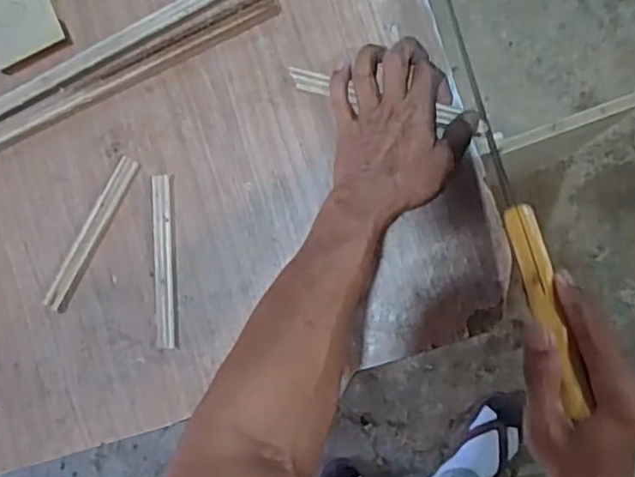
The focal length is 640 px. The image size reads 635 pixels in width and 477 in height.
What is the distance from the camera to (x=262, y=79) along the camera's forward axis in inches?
22.84

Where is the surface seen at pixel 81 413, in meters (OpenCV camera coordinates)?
(-0.216, 0.161, 0.583)

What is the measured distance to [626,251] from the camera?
4.040ft

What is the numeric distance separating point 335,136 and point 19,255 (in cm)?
31.3

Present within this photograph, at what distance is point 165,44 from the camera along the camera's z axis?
22.78 inches

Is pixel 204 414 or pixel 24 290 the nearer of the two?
pixel 204 414

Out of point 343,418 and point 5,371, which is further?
point 343,418

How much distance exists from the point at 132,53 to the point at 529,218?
0.38 metres

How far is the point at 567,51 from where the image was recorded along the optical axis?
125.6 centimetres

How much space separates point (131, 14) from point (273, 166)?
0.649 ft

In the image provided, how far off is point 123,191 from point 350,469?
86.1 centimetres

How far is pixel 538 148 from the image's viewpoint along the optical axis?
1.26 metres

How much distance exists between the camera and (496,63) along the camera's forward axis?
128.5 cm

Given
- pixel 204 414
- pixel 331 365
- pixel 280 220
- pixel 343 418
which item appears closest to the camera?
pixel 204 414

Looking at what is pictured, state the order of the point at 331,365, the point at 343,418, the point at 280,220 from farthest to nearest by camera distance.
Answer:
the point at 343,418 → the point at 280,220 → the point at 331,365

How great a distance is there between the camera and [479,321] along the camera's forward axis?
0.55 meters

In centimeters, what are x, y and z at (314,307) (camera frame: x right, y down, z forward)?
(-0.2, 4.2, 39.3)

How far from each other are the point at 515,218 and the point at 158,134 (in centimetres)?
32.6

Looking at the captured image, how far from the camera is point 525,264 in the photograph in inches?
16.90

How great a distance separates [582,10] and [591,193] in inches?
13.72

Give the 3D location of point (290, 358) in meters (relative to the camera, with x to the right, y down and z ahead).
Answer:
(-0.016, 0.068, 0.366)

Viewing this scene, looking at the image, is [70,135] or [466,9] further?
[466,9]

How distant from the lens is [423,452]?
1.25 m
